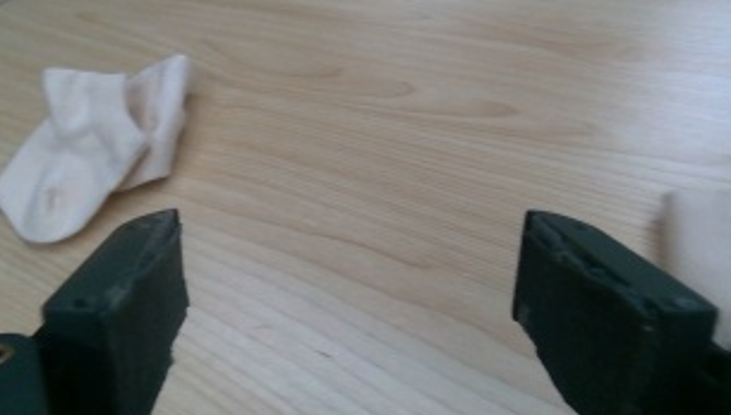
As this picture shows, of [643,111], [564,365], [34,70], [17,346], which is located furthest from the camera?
[34,70]

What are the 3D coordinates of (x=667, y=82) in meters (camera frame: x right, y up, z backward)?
(0.135, 0.056, -0.252)

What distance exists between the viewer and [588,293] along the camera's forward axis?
3.15 inches

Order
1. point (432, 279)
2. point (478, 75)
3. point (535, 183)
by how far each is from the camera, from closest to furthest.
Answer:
point (432, 279)
point (535, 183)
point (478, 75)

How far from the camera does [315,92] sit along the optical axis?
271 millimetres

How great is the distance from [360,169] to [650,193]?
0.373ft

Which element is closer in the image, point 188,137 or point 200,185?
point 200,185

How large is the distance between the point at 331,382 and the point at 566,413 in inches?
2.83

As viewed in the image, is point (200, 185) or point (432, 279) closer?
point (432, 279)

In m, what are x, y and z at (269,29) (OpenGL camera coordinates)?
(-0.059, 0.108, -0.313)

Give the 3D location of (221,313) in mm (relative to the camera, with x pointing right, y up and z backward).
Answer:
(-54, -40, -191)

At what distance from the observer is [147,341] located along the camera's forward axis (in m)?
0.074

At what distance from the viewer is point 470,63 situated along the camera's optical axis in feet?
0.898

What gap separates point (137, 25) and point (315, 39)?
0.129 meters

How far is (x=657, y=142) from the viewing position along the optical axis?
0.229m

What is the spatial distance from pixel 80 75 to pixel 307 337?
181 mm

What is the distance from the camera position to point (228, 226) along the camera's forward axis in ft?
0.714

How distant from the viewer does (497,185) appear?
0.725ft

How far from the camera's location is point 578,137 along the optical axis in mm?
234

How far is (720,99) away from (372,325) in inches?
7.17

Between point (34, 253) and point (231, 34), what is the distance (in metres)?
0.173

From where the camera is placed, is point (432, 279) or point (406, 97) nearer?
point (432, 279)

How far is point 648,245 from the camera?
0.648 feet
